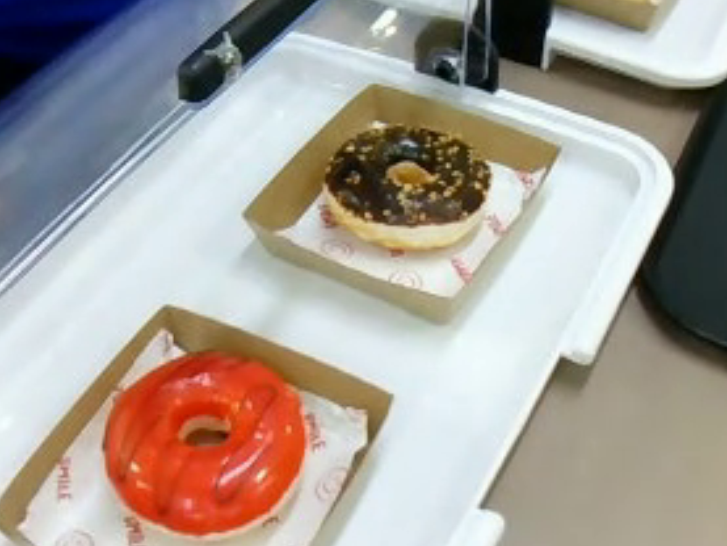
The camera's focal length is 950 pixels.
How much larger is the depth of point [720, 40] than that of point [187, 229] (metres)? Depth difference is 0.101 meters.
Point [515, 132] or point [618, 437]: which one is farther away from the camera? I'd go with point [515, 132].
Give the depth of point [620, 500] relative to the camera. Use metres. The depth is 0.426 meters.
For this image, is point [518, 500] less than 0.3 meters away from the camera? no
